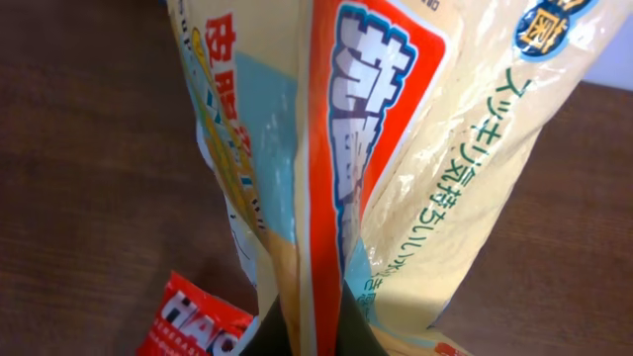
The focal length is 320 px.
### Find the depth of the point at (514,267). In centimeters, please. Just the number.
24.1

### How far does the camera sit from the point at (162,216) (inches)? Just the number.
9.1

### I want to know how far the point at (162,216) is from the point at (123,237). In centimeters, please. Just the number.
3.0

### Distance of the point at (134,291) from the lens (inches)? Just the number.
8.6

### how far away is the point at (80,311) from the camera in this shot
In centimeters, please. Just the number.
21.3

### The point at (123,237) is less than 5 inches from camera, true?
no

